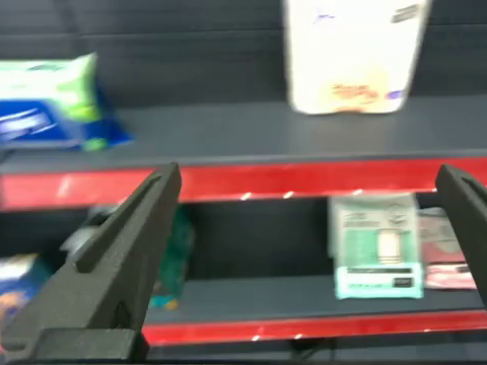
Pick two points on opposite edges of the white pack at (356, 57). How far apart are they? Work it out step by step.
Physical size ≈ 16.2 cm
Edge pixels: (285, 57), (417, 57)
Apparent size = 417 - 285 = 132 px
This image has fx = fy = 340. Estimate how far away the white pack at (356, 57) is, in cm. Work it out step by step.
Depth = focal length * physical size / apparent size = 340 * 16.2 / 132 = 41.7 cm
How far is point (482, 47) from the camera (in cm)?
60.6
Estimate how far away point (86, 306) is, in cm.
7.0
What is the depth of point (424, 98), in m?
0.485
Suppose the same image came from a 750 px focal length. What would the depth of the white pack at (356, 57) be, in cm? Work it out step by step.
Depth = focal length * physical size / apparent size = 750 * 16.2 / 132 = 92.0 cm
